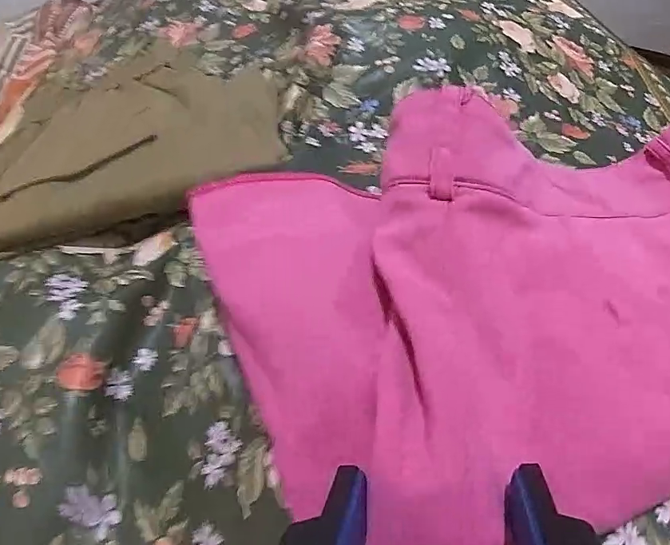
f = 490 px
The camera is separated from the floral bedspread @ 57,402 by 19 centimeters.
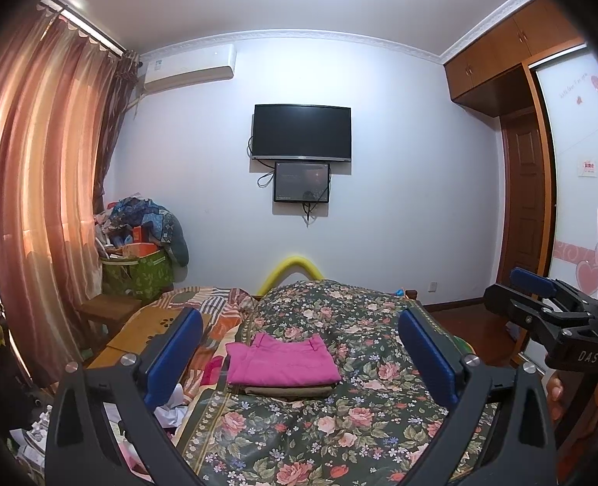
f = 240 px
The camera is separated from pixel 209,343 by 85 centimeters.
